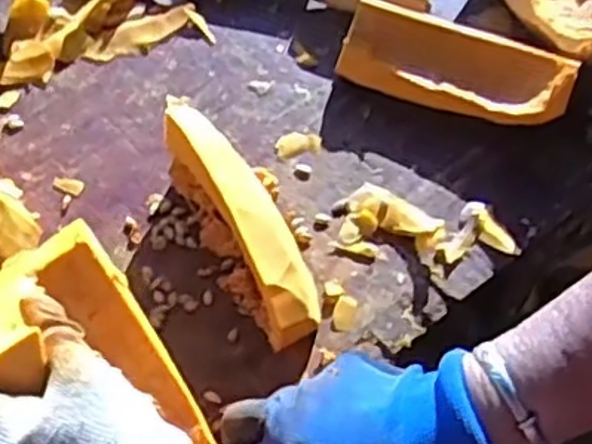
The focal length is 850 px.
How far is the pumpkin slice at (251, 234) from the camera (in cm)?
59.5
